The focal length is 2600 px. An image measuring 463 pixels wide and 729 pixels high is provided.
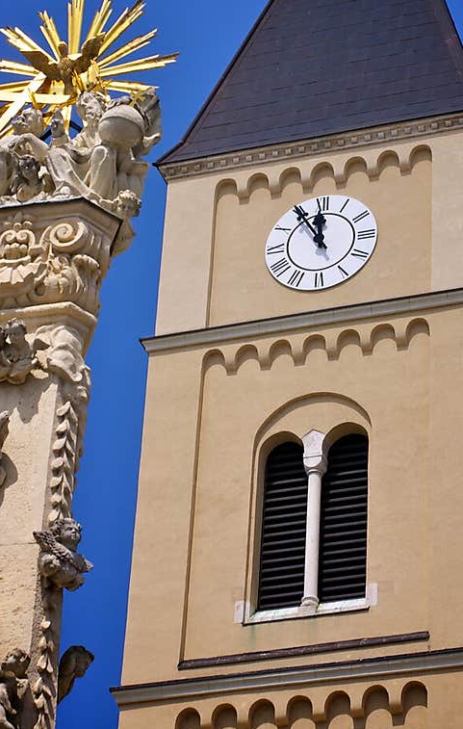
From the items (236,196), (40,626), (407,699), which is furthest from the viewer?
(236,196)

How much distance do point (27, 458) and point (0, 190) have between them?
6.55 ft

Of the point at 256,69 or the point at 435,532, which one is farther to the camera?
the point at 256,69

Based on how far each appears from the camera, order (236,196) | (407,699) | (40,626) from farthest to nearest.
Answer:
(236,196), (407,699), (40,626)

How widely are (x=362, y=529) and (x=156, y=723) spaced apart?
3537mm

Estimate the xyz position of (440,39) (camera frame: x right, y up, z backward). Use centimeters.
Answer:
(302, 469, -3753)

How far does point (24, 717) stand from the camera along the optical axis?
13609 millimetres

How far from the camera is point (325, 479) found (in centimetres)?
3366

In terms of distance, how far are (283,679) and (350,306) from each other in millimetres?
5538

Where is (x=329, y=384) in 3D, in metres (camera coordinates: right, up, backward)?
(1.30, -0.27, -34.37)

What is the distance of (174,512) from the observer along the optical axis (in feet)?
112

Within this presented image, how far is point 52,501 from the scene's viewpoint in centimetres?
1429

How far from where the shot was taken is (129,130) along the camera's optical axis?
52.2 ft

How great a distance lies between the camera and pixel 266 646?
1277 inches

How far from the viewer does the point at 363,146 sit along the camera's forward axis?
36.3 metres

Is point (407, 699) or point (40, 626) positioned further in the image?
point (407, 699)

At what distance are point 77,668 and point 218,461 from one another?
20.2m

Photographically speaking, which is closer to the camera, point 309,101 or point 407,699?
point 407,699

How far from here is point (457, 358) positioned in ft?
111

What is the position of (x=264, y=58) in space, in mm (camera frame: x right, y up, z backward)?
(489, 4569, -38752)

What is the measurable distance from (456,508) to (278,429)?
315 cm

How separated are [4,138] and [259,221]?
20676 millimetres

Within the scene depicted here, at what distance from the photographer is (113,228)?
15.4 metres
